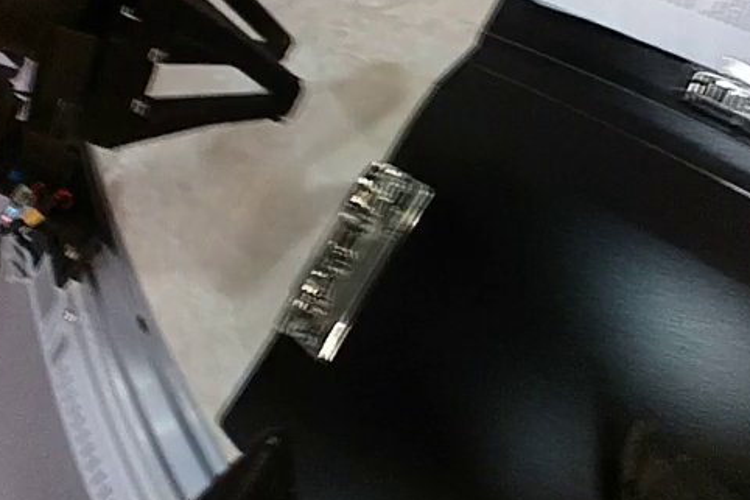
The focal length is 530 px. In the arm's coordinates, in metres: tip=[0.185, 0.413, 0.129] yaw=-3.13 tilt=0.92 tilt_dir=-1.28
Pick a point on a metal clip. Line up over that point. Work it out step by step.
Metal clip: pixel (741, 94)
Spot straight below the gripper: (557, 431)
Offset right in the picture ≈ 0.099 m
Offset up in the picture ≈ 0.134 m
Picture right, in the arm's axes = (cos(yaw), sin(yaw)) = (cos(-3.13), sin(-3.13)) = (-1.000, -0.012)
Picture up, in the arm's axes = (-sin(yaw), cos(yaw)) = (0.012, -1.000)
Move = offset right × picture right + offset up × picture up = 0.099 × (-1.000, -0.012) + 0.134 × (0.012, -1.000) = (-0.097, -0.135) m
Target = tip + move = (0.185, 0.413) + (-0.097, -0.135) = (0.088, 0.278) m
Length of the move = √((-0.097)² + (-0.135)²) = 0.166 m
Lined up already (within 0.02 m)? 0.166 ≥ 0.02, so no
